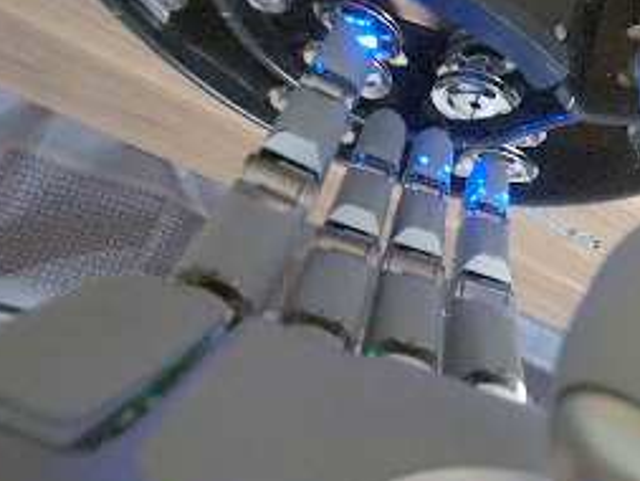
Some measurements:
camera-to-spot at pixel (254,89) distance	265 millimeters
the spot at pixel (183,216) depth	559 millimeters
measured distance the spot at pixel (562,8) to the spot at pixel (183,216)	451 millimeters
the spot at pixel (254,89) ↔ the spot at pixel (168,8) distance	46 millimeters
farther object (the spot at pixel (562,8) | the spot at pixel (279,1))	the spot at pixel (279,1)
the spot at pixel (168,8) depth (from camera)	234 millimeters
the spot at pixel (31,21) depth	387 millimeters
distance camera to the spot at pixel (74,82)	458 millimeters
